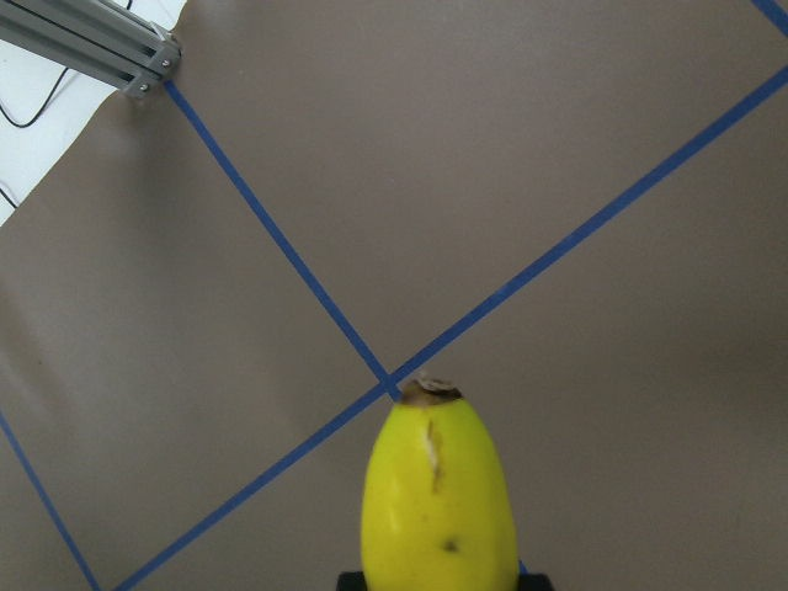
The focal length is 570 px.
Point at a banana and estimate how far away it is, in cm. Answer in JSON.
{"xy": [436, 511], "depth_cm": 13.3}
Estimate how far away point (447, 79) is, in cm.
46.5
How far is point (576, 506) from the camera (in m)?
0.441
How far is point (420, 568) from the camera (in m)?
0.130
